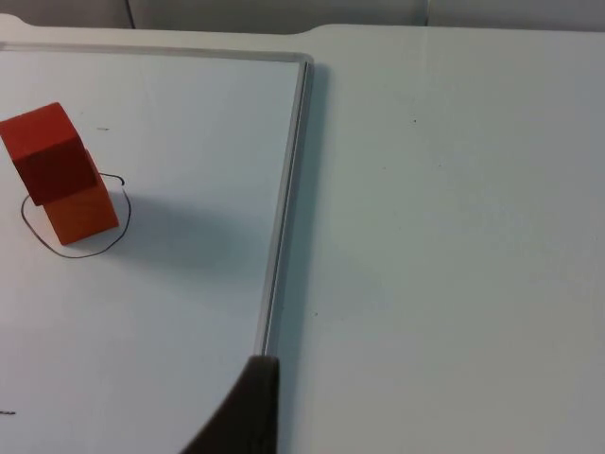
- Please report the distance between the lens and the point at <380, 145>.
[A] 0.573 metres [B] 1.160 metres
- [A]
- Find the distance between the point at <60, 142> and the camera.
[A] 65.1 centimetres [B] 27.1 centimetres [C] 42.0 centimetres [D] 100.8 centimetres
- [C]
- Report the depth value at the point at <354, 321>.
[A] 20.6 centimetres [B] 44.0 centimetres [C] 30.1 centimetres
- [B]
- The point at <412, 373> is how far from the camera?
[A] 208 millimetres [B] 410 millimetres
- [B]
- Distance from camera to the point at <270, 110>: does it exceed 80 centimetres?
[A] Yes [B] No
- [B]
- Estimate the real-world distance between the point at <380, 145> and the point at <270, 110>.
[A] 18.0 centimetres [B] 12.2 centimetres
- [B]
